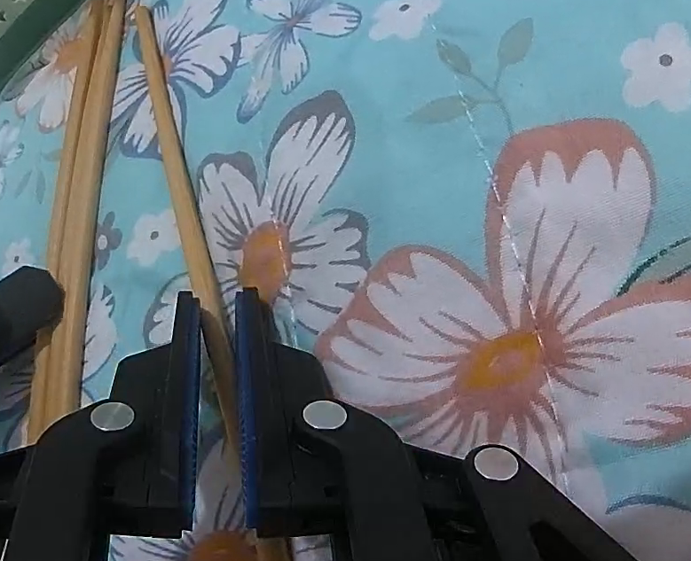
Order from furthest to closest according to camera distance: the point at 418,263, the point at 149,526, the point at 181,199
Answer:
the point at 181,199, the point at 418,263, the point at 149,526

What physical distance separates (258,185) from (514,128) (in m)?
0.060

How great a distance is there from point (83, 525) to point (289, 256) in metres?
0.069

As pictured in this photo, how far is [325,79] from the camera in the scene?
0.393 ft

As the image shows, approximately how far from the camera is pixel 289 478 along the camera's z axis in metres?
0.076

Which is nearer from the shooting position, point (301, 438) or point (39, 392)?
point (301, 438)

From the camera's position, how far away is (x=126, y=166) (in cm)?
15.2

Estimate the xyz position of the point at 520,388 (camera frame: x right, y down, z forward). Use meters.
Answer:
(0.028, 0.018, 0.083)

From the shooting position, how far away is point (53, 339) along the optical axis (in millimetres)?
146

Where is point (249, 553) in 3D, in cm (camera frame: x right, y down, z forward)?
(-1.6, 5.7, 10.1)

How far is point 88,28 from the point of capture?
189mm

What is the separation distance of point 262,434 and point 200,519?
0.043 meters

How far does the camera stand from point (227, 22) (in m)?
0.146

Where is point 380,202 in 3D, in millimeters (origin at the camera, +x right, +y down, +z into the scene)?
(7, -15, 104)

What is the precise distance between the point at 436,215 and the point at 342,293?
0.023 meters

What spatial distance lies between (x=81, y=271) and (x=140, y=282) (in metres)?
0.026

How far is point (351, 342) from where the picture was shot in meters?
0.101

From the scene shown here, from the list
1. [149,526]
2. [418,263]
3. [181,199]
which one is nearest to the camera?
[149,526]

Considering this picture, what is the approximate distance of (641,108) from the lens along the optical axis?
0.262 ft

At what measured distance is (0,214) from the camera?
189 mm

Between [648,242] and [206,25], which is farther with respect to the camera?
[206,25]

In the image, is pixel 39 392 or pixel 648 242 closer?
pixel 648 242

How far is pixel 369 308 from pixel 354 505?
0.041 m
